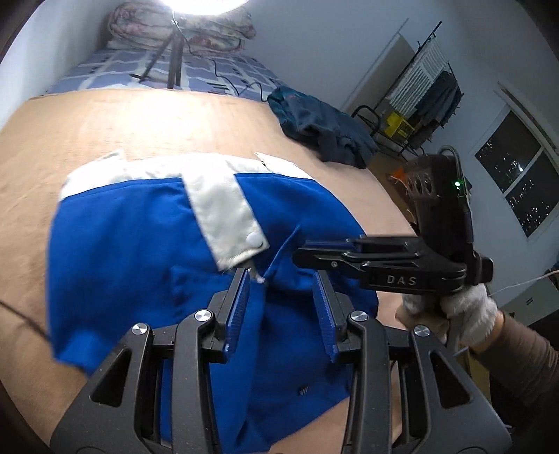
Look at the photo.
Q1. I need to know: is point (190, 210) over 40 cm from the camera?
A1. nope

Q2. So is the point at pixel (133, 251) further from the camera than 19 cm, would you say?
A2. nope

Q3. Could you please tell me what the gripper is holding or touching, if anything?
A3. The blue and white garment

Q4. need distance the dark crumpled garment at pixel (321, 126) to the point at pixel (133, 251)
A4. 47.8 cm

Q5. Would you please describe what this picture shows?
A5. A blue and white garment is spread on a wooden table, with a black gripper in the foreground, another black device by a gloved hand on the right, and a bed, a lamp and hanging clothes in the background.

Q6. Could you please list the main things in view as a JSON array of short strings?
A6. ["blue and white garment", "dark folded garment", "wooden table", "black gripper", "second black mechanical arm or gripper", "gloved hand", "bed with patterned cover", "folded blanket", "lamp on a black stand", "clothes hanging on a rack", "window"]

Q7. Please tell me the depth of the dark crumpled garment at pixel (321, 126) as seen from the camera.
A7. 47.9 cm

